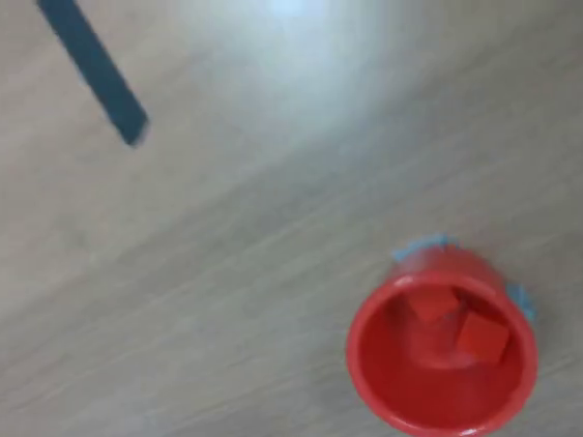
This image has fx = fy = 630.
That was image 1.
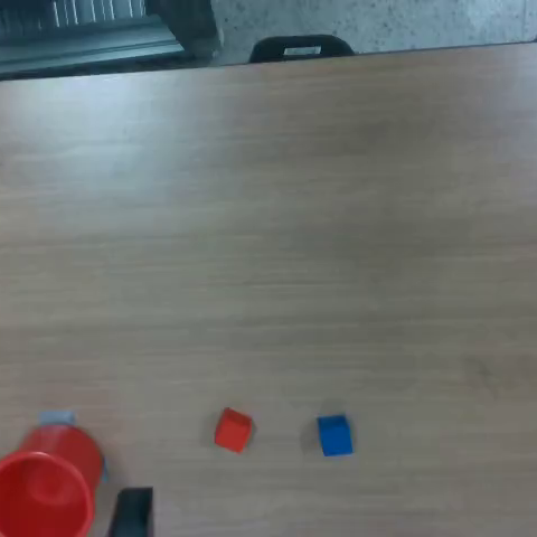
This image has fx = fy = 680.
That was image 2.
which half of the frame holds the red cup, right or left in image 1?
Right

